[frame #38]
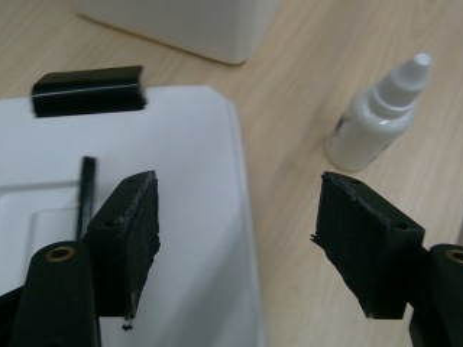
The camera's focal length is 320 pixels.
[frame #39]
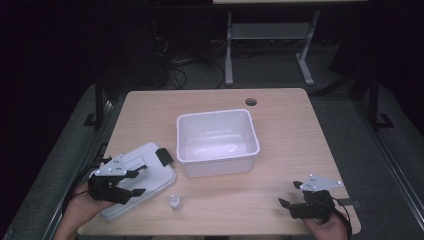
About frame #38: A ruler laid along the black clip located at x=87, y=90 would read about 66 mm.
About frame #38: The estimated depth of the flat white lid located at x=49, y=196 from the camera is 174 mm.
